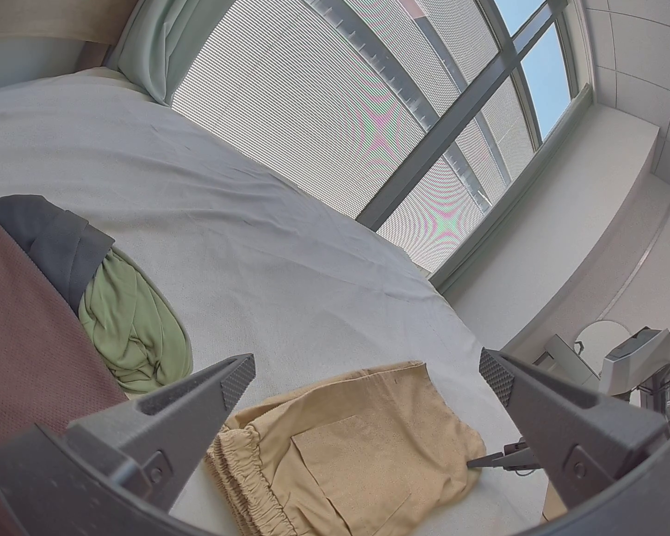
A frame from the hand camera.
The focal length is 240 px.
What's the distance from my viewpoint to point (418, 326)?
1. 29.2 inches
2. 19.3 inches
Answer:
1
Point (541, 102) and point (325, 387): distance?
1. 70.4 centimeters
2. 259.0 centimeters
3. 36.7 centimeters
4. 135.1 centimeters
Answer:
2
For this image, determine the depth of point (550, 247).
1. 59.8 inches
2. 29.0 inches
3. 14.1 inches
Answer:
1
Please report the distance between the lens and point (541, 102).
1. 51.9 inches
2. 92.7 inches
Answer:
1
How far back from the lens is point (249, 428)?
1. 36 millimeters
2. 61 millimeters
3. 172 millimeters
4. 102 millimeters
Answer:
3
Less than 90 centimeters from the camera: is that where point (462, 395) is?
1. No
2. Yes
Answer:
2
